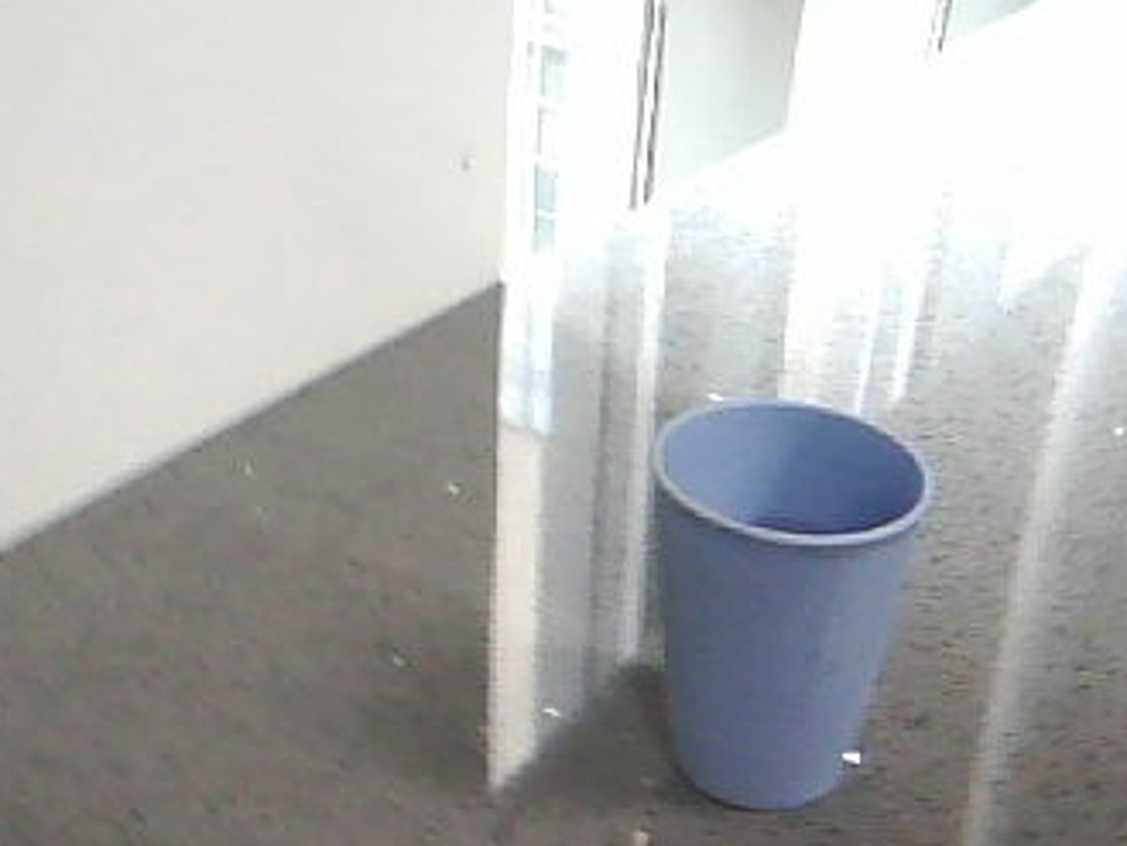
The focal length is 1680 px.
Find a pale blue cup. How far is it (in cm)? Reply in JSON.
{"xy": [786, 505], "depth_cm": 52.1}
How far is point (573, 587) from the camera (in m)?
0.614
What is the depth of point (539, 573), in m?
0.618
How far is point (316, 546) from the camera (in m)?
0.607
